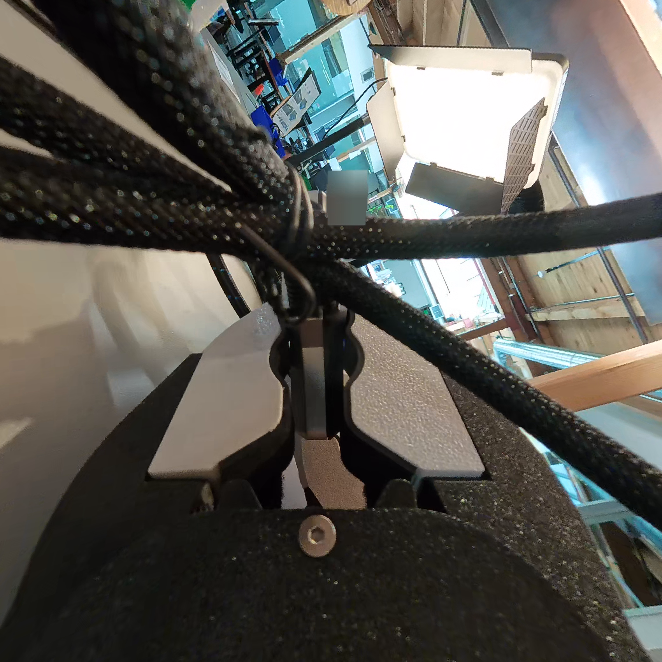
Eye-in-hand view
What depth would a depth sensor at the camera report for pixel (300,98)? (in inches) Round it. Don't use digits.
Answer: Ninety-seven inches
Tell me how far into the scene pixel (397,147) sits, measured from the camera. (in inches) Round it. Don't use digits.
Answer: Twenty-six inches
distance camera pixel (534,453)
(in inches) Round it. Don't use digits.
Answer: Three inches
